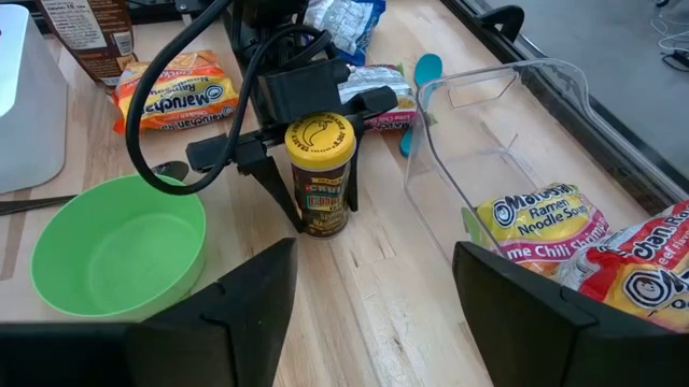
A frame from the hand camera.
Between the green bowl and the yellow-lidded jar, the one lying at greater depth is the green bowl.
The vector from the yellow-lidded jar seen at (319, 135) to the green bowl seen at (118, 259) has a length of 0.205 m.
Side to side, the width of the yellow-lidded jar is about 0.041 m.
